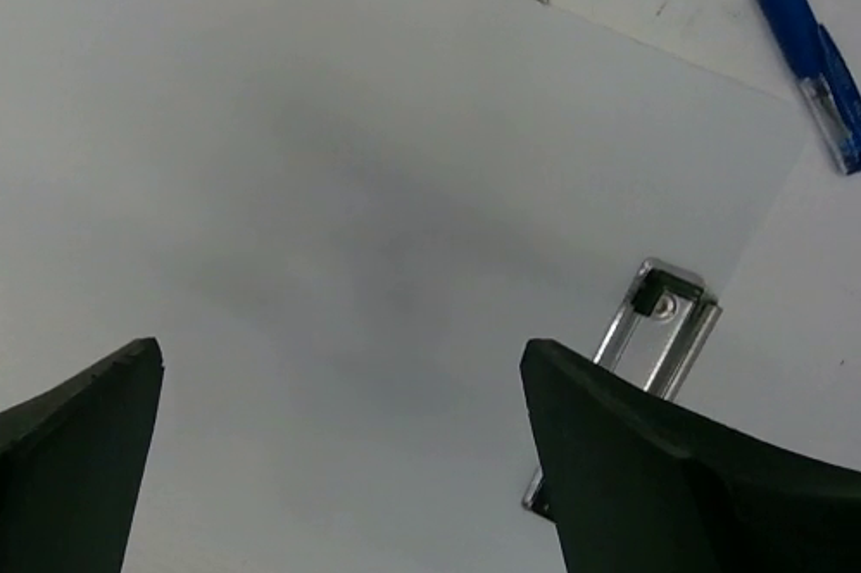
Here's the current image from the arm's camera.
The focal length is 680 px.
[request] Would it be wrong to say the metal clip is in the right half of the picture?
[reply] no
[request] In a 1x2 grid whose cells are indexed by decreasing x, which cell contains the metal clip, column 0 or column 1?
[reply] column 0
